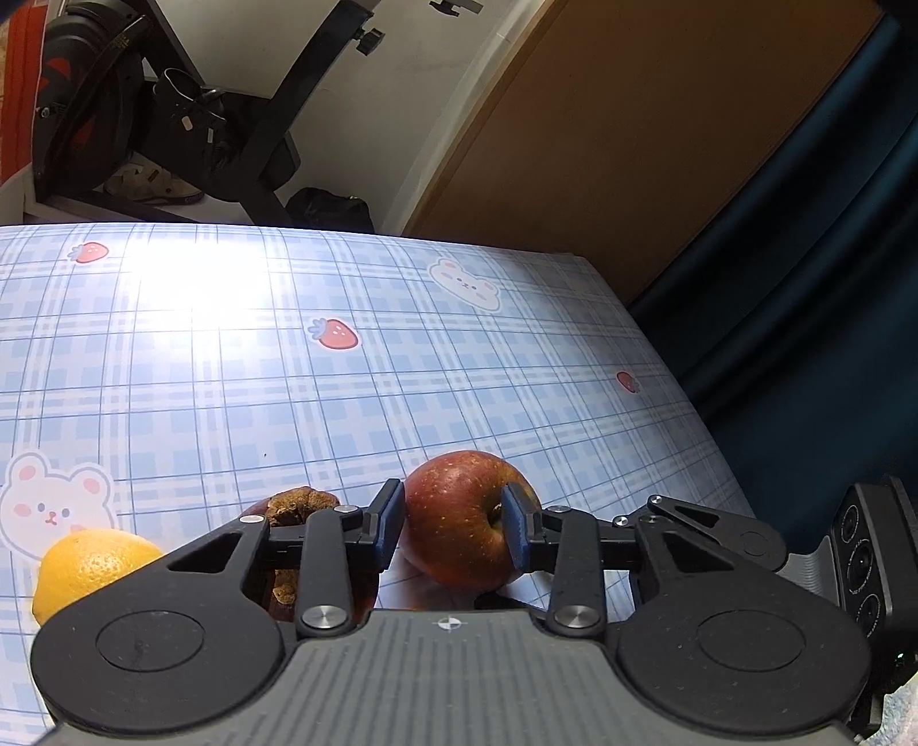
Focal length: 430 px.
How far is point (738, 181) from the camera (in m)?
0.391
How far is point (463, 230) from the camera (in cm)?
48.7
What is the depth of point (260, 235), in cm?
26.9
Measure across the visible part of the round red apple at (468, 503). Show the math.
Physical span: about 5.3 cm
Endpoints: (442, 585), (485, 452)
Apparent span = sqrt((485 - 442)^2 + (585 - 452)^2) = 140 px
